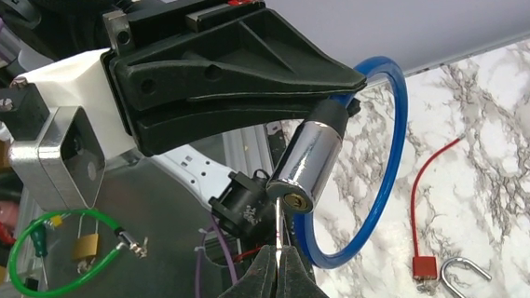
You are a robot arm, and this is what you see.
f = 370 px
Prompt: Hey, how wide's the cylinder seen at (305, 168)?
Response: Around 2.3 cm.

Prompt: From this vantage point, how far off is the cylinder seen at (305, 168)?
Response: Around 16.2 cm.

